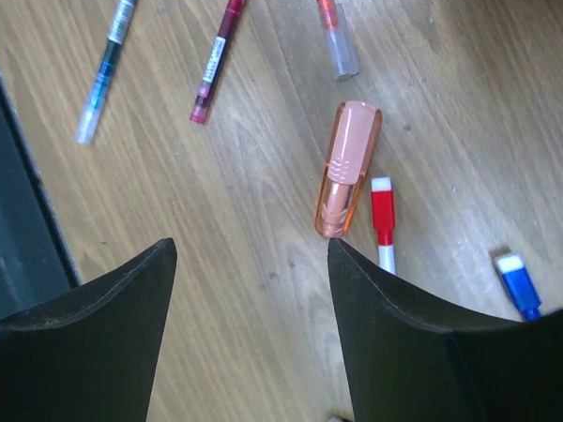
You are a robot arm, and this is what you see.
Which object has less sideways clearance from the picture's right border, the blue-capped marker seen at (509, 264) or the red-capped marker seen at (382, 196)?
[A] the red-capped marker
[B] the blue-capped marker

B

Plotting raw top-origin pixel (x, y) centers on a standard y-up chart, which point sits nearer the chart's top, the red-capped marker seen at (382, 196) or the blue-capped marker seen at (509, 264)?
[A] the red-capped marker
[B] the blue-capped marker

B

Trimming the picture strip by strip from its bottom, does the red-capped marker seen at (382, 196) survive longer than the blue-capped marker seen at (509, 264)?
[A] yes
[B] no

A

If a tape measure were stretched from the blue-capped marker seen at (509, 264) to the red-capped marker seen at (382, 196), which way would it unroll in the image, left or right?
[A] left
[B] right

A

